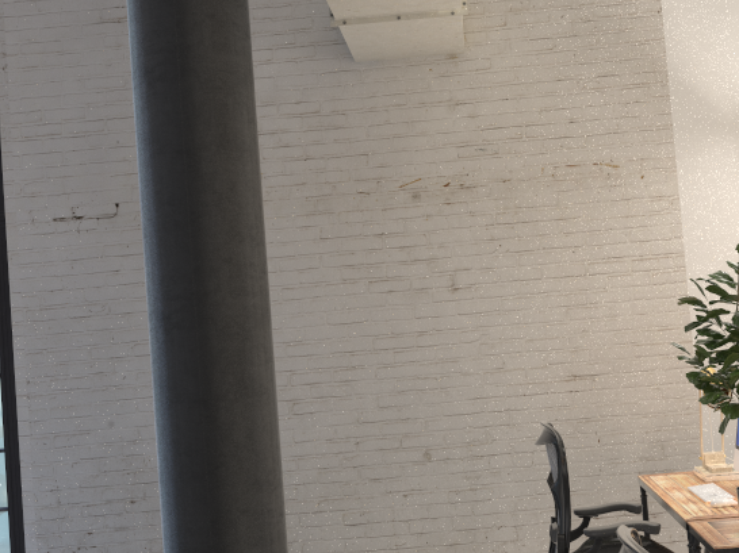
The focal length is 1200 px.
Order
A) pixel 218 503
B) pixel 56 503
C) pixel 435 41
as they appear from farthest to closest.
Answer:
pixel 56 503
pixel 435 41
pixel 218 503

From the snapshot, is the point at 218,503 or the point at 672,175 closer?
the point at 218,503

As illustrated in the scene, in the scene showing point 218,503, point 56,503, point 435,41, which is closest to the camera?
point 218,503

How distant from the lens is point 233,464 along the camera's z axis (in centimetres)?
503

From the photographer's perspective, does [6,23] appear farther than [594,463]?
Yes

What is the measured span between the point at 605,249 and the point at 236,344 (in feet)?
7.33

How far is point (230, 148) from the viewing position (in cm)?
515

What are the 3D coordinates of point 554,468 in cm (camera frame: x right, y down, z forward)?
(75, 78, 485)

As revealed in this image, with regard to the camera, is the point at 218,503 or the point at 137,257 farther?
the point at 137,257

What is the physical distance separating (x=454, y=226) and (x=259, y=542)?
2.13 m

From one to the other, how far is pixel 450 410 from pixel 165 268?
1938 mm

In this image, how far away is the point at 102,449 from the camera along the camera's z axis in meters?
6.52

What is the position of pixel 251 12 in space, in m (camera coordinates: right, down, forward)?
(-0.64, -1.43, 6.56)

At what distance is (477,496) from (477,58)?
2340 mm

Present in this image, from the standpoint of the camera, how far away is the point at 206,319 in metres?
5.05

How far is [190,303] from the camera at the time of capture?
506cm

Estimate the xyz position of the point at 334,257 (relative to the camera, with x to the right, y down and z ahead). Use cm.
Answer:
(-18, -10, 645)

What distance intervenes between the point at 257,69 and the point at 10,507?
9.14ft

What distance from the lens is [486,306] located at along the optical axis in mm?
6363

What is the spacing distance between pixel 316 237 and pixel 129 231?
3.31ft

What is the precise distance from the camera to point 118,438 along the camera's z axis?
257 inches

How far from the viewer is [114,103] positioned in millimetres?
6602

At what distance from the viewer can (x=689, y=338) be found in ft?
20.5
